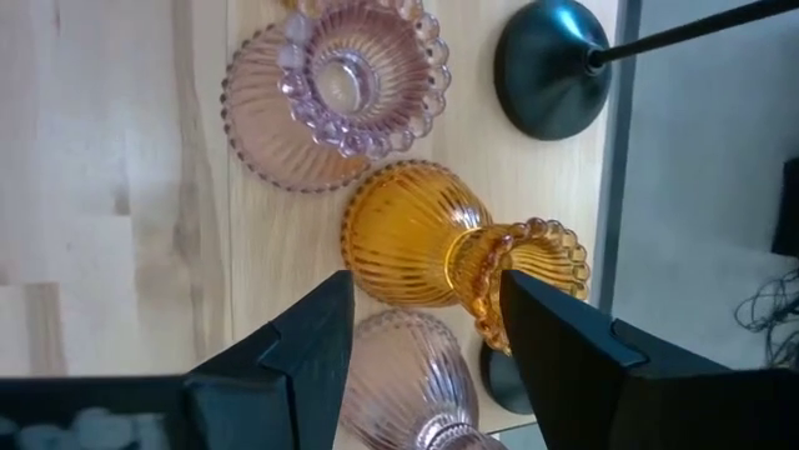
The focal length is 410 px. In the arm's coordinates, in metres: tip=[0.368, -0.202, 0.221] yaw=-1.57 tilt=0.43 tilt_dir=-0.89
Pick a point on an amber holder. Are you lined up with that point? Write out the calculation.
Amber holder: at (412, 238)
Spot straight below the gripper: (374, 258)
Offset right in the picture: about 0.010 m
Offset up in the picture: about 0.010 m
Picture right, in the arm's axes = (cos(yaw), sin(yaw)) = (cos(-1.57), sin(-1.57)) = (0.001, -1.000)
Picture up, in the arm's axes = (-sin(yaw), cos(yaw)) = (1.000, 0.001)
Move = offset right * picture right + offset up * picture up = 0.010 * (0.001, -1.000) + 0.010 * (1.000, 0.001) = (0.010, -0.010) m
Target = tip + move = (0.368, -0.202) + (0.010, -0.010) = (0.378, -0.212) m
Distance to move = sqrt(0.010^2 + (-0.010)^2) = 0.014 m
Lined up (within 0.02 m)? 0.014 < 0.02, so yes
